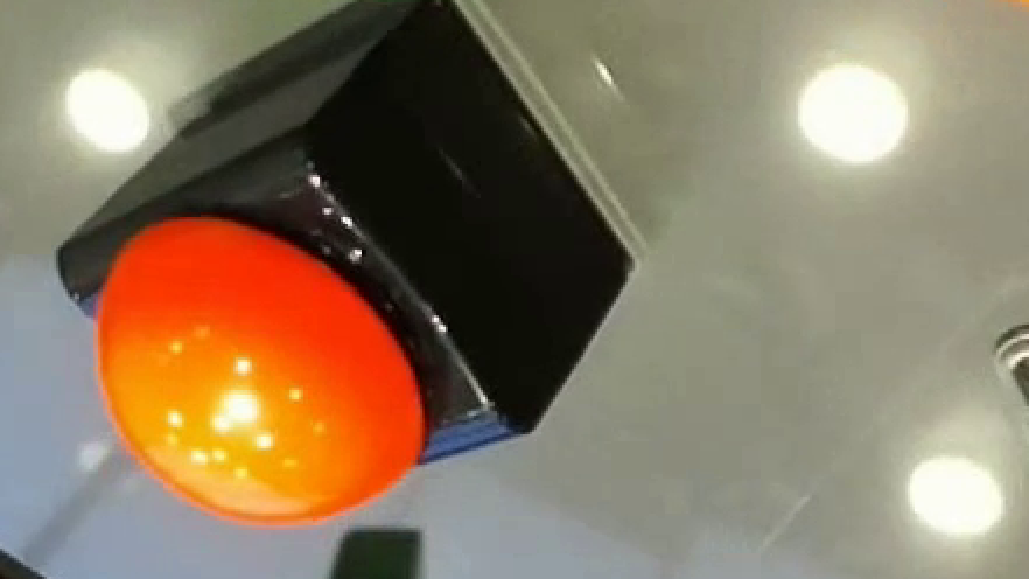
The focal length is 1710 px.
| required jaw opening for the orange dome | 0.09 m |
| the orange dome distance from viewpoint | 0.40 m |
